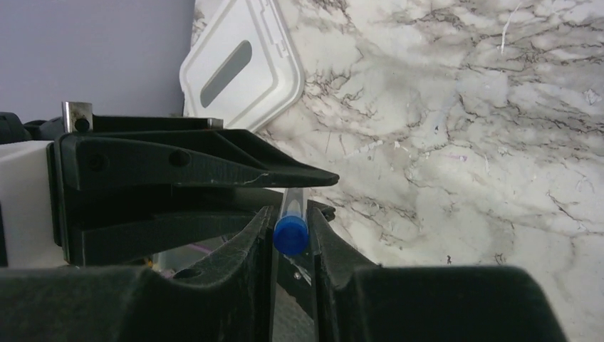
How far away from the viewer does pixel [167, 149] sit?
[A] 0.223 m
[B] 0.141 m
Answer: [B]
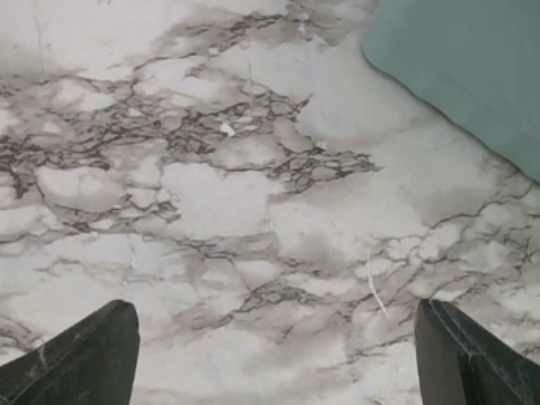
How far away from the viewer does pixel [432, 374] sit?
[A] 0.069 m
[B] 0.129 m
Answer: [B]
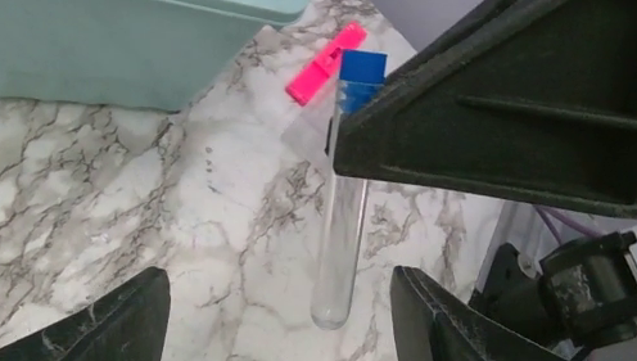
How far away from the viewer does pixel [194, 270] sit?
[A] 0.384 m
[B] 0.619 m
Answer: [A]
